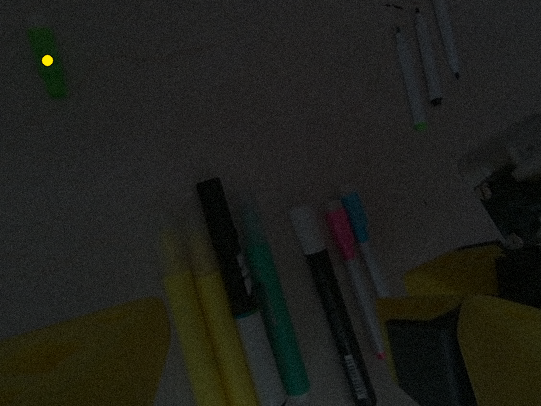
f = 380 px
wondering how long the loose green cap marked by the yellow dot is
4.5 cm
